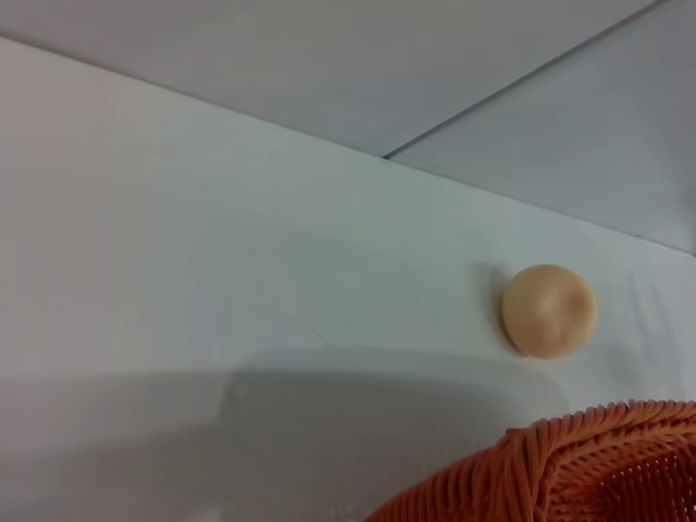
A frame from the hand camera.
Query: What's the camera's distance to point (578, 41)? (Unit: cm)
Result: around 32.9 cm
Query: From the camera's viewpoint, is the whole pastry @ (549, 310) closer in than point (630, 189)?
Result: yep
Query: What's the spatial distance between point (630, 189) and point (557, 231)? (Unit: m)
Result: around 0.067 m
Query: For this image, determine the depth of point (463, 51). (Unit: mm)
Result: around 315 mm
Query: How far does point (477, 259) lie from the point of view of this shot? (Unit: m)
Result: around 0.444 m
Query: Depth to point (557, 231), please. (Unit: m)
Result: around 0.549 m
